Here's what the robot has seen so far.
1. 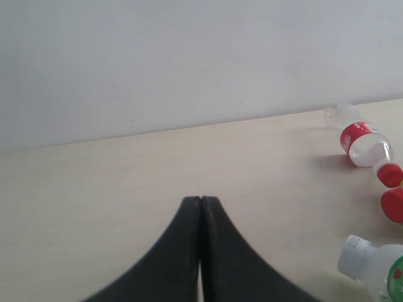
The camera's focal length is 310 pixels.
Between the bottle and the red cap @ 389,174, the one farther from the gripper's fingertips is the bottle.
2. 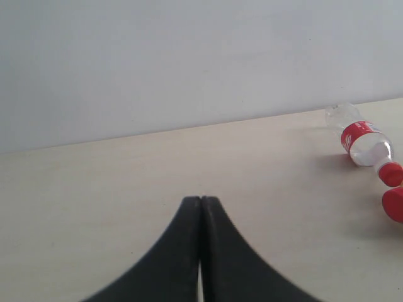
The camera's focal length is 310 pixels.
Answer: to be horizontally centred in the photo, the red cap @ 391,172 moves left.
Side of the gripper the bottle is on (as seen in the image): right
